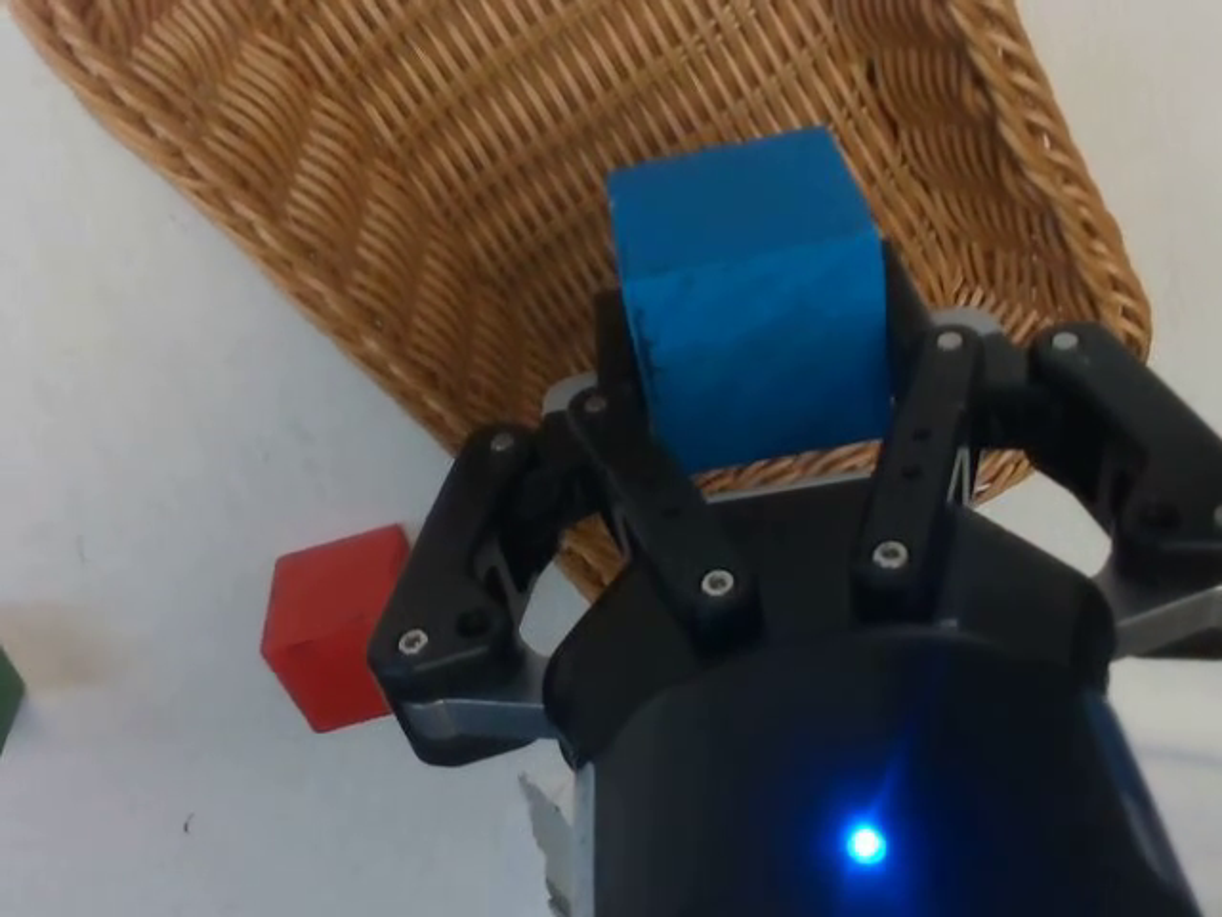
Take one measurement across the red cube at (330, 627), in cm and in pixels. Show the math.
True size ≈ 7.2 cm
Endpoints: (318, 731), (342, 539)
Size in pixels = √((342 - 318)² + (731 - 539)²) = 193 px
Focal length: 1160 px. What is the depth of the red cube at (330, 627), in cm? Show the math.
Distance = focal length × true size / size in pixels = 1160 × 7.2 / 193 = 43.3 cm
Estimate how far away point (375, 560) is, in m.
0.430
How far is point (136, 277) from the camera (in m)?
0.368
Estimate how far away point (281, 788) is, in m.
0.534
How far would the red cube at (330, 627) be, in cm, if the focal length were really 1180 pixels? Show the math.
Distance = focal length × true size / size in pixels = 1180 × 7.2 / 193 = 44.0 cm
